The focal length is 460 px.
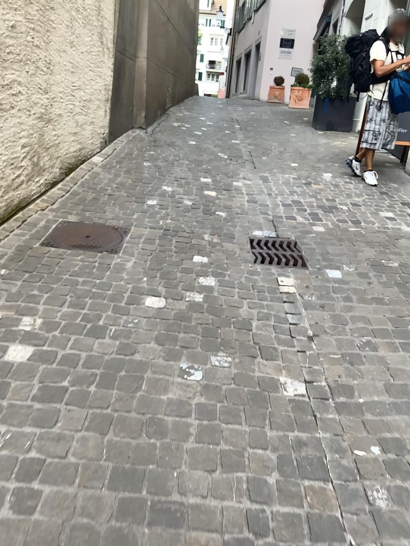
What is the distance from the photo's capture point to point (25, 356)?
191 centimetres

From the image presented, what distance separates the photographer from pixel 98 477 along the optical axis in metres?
1.43

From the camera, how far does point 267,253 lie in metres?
3.20

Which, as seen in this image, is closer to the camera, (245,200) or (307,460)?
(307,460)

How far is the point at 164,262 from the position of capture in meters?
2.88

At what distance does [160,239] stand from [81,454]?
1908mm

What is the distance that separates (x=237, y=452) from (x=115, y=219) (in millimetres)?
2292

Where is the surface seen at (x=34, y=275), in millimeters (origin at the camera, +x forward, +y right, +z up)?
(2545, -945, -45)

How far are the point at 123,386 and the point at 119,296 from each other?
2.35ft

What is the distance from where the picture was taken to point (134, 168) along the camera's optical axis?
485cm

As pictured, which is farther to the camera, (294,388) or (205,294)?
(205,294)

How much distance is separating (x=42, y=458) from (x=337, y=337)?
1.50 meters

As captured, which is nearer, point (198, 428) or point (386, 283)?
point (198, 428)

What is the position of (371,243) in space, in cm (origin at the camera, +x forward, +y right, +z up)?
(350, 128, 18)

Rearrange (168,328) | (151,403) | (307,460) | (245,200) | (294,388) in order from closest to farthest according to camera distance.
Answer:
(307,460) < (151,403) < (294,388) < (168,328) < (245,200)

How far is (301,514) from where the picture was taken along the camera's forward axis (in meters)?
1.41

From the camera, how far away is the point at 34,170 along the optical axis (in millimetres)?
3416

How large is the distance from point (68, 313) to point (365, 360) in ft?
4.72

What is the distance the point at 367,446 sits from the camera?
1.70 m

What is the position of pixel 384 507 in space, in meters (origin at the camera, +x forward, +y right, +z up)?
(1.48, 0.58, -0.78)

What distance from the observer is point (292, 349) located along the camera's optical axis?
2.20 metres

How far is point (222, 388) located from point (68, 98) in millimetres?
3132

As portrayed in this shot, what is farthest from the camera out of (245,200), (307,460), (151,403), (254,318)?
(245,200)
